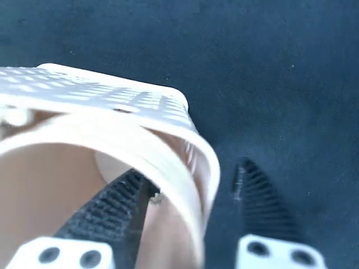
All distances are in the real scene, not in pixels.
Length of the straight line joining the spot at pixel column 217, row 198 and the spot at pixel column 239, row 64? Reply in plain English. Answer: Straight-line distance, the spot at pixel column 217, row 198 to the spot at pixel column 239, row 64: 14.5cm.
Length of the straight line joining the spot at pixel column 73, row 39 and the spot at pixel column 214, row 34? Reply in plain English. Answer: Straight-line distance, the spot at pixel column 73, row 39 to the spot at pixel column 214, row 34: 13.1cm.
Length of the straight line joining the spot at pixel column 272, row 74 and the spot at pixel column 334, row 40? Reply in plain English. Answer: Straight-line distance, the spot at pixel column 272, row 74 to the spot at pixel column 334, row 40: 7.0cm.
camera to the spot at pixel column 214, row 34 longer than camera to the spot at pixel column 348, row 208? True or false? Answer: False.
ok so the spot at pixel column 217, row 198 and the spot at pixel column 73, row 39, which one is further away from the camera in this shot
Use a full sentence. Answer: Of the pair the spot at pixel column 217, row 198 and the spot at pixel column 73, row 39, the one farther out is the spot at pixel column 217, row 198.
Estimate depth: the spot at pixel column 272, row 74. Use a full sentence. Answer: The distance from the camera to the spot at pixel column 272, row 74 is 25.4cm.
